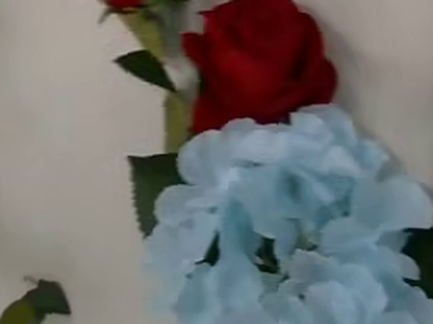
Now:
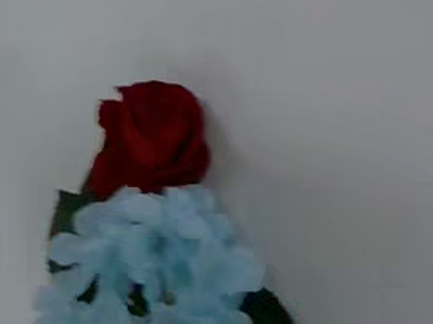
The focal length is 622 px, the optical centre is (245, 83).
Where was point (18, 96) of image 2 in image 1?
[63, 47]
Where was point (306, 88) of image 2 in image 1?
out of view
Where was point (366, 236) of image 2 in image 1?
out of view
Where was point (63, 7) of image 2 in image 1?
out of view
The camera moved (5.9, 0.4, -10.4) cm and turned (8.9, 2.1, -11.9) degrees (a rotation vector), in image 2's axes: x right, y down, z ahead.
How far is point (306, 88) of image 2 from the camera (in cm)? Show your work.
Match in image 1: out of view, so can't triangulate
Depth ≈ 42.6 cm
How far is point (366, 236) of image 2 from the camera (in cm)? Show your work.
Match in image 1: out of view, so can't triangulate
Depth ≈ 38.2 cm
